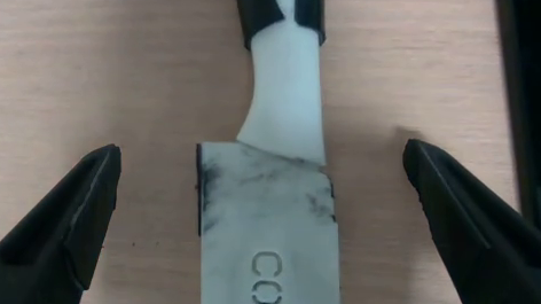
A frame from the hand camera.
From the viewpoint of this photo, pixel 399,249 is 0.15 meters away.
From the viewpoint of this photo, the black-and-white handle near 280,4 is 0.15 meters away.
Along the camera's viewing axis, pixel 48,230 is 0.08 meters out.
